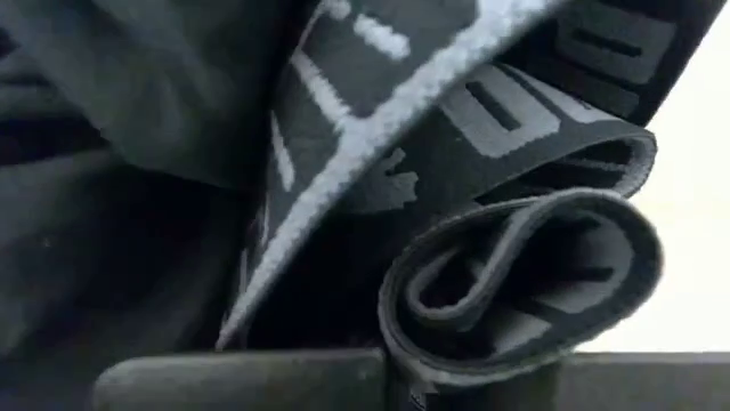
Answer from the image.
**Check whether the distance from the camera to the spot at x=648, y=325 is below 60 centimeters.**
Yes.

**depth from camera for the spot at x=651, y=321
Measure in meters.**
Depth: 0.270 meters.

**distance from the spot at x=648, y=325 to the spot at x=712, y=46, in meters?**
Close to 0.228 meters.

